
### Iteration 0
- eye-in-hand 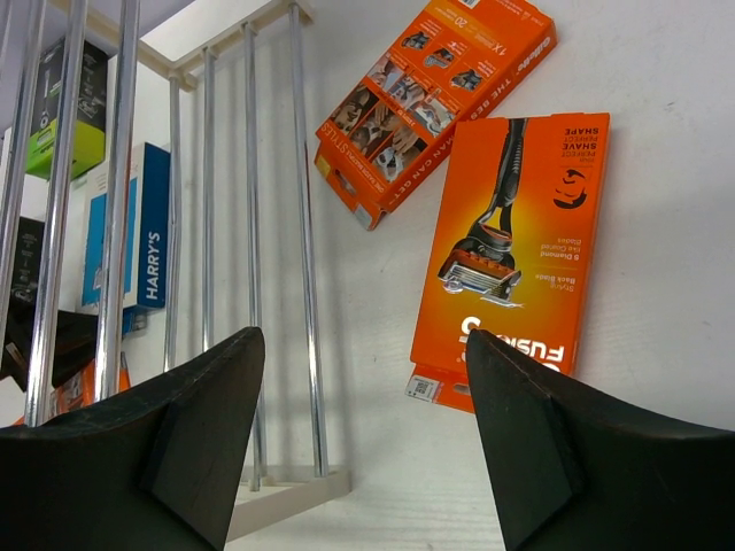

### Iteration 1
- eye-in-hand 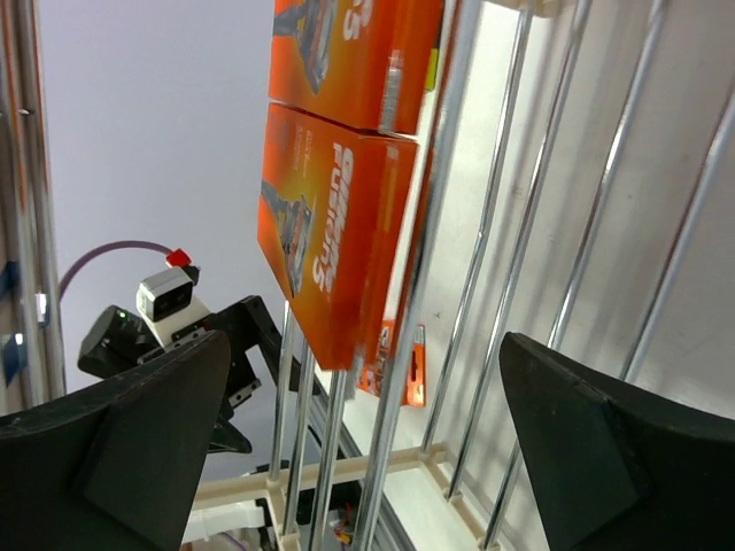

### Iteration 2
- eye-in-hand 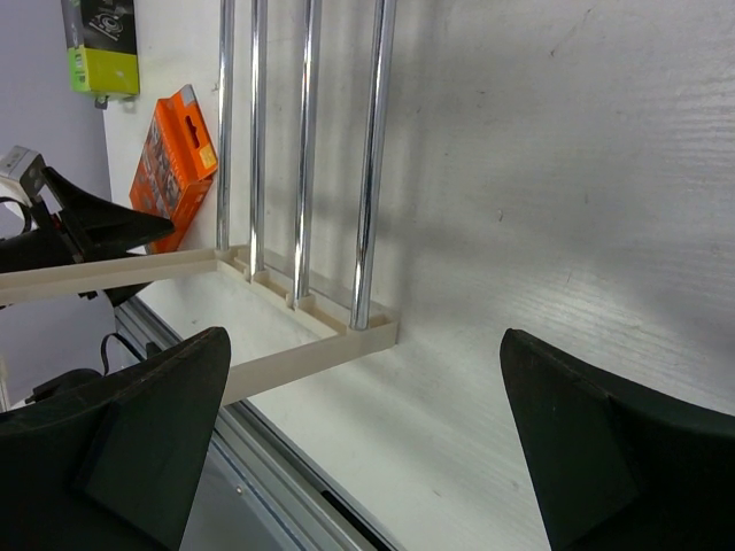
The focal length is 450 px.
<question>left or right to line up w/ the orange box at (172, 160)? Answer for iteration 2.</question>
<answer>Left.</answer>
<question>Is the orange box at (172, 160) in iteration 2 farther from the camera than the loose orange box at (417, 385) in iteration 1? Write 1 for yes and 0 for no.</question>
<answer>0</answer>
